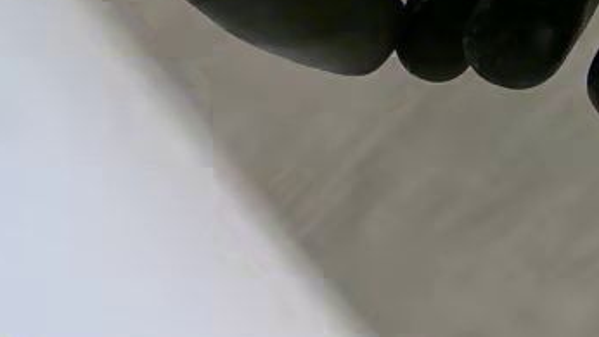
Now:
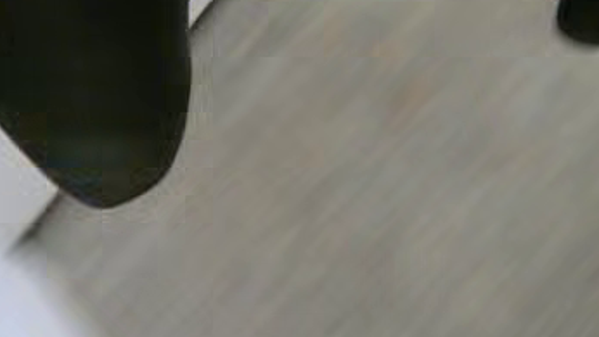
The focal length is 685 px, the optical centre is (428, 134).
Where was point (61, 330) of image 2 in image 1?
out of view
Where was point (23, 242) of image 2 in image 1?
out of view
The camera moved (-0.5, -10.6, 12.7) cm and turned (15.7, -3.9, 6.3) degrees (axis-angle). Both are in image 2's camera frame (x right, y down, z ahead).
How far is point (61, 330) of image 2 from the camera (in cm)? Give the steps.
Same point in image 1: out of view, so can't triangulate
Depth ≈ 67.4 cm
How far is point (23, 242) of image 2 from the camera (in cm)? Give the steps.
Same point in image 1: out of view, so can't triangulate
Depth ≈ 78.6 cm
